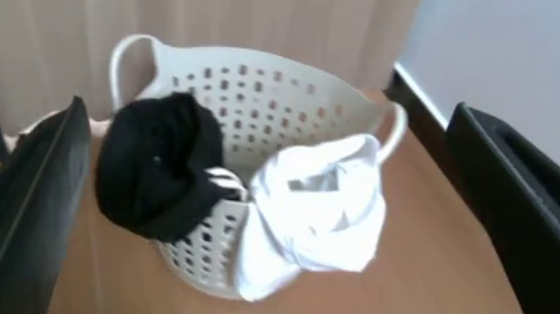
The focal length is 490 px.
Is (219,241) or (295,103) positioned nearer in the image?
(219,241)

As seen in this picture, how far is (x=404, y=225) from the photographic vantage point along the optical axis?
1105 mm

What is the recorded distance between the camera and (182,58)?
2.892ft

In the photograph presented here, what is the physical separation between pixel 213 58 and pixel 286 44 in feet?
1.07

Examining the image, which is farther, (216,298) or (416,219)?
(416,219)

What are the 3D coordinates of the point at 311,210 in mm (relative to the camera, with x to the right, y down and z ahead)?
(40, 70, 665)

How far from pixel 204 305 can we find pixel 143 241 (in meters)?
0.18

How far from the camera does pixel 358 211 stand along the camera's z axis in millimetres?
669

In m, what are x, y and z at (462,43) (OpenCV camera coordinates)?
(0.395, -0.250, 1.114)

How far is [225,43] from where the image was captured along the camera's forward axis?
3.718ft

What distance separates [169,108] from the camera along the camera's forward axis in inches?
28.48

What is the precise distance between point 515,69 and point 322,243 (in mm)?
612

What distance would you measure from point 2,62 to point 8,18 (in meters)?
0.10

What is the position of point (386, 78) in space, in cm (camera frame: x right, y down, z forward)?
(28.2, -21.4, 135.8)

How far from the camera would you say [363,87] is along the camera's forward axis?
4.530ft

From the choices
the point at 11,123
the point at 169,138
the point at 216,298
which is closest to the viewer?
the point at 169,138

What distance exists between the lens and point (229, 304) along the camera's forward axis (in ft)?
3.00

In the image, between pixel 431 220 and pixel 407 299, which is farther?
pixel 431 220

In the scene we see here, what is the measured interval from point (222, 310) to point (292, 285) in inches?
5.63

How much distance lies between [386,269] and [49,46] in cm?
84.0

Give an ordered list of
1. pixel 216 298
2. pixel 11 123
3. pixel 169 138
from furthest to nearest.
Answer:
1. pixel 11 123
2. pixel 216 298
3. pixel 169 138

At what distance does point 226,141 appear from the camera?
3.474ft

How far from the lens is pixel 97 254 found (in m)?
0.94
